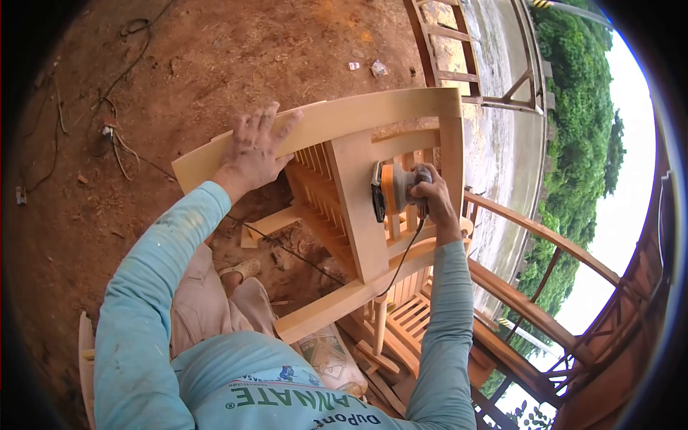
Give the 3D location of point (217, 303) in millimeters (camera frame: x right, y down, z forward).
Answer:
(-321, 203, 492)

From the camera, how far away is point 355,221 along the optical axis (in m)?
0.547

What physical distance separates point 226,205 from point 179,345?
14.07 inches

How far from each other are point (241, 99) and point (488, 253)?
16.867 ft

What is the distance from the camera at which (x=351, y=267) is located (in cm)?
76.5

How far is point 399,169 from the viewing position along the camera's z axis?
0.456 metres

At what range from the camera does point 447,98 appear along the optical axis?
42.3 centimetres

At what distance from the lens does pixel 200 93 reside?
781mm

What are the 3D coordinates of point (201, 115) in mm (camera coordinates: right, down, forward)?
(-696, -559, 849)

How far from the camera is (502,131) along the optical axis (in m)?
2.727

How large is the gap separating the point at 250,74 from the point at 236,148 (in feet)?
2.958

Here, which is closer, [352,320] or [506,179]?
[352,320]

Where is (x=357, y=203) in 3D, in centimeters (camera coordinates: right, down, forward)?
(4.3, -5.6, 53.1)

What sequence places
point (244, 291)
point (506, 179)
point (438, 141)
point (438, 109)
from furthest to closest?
1. point (506, 179)
2. point (244, 291)
3. point (438, 141)
4. point (438, 109)

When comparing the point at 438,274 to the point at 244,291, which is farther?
the point at 244,291

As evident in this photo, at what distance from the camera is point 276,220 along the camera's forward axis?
125.6 cm

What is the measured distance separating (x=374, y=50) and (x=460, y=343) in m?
1.630

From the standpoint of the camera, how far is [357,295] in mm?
674

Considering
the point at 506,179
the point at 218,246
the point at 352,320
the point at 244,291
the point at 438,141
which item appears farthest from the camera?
the point at 506,179

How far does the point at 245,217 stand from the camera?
1172mm

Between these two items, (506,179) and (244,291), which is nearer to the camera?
(244,291)

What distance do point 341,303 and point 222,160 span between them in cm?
52.4

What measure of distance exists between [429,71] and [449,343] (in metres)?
1.226
